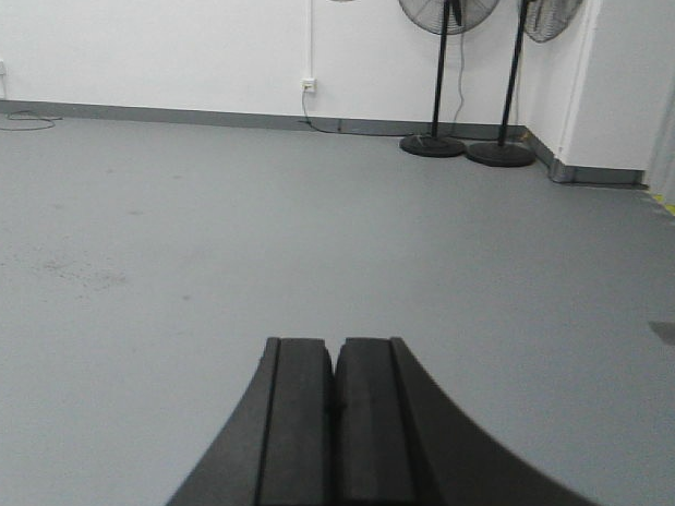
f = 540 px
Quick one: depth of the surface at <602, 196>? Roughly 2.62 m.
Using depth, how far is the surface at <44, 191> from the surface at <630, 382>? Roughly 2.43 m.
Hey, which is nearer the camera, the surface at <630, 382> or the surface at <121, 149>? The surface at <630, 382>.
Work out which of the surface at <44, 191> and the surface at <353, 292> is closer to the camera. The surface at <353, 292>.
